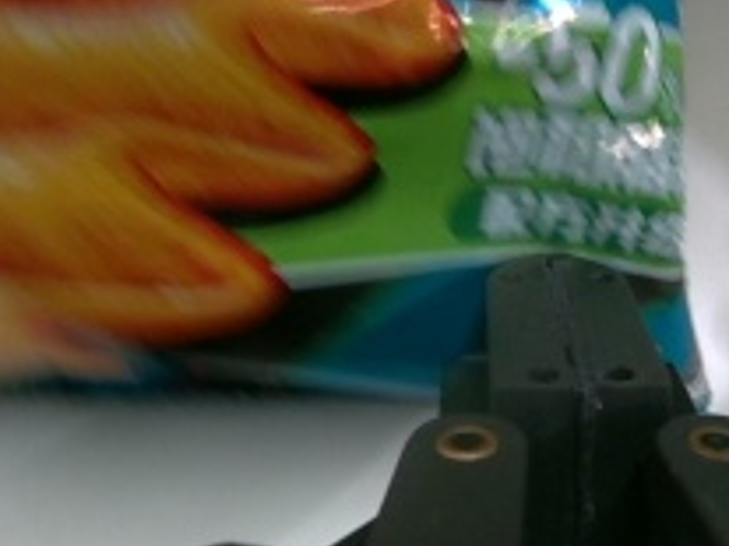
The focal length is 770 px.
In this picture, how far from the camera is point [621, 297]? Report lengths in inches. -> 3.7 in
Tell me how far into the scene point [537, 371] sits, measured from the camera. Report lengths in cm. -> 8.0 cm
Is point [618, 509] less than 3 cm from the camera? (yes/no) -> No
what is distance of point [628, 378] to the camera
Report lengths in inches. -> 3.1 in
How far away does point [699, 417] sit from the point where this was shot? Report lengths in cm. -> 7.2 cm
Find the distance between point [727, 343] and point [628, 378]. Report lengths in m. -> 0.083 m
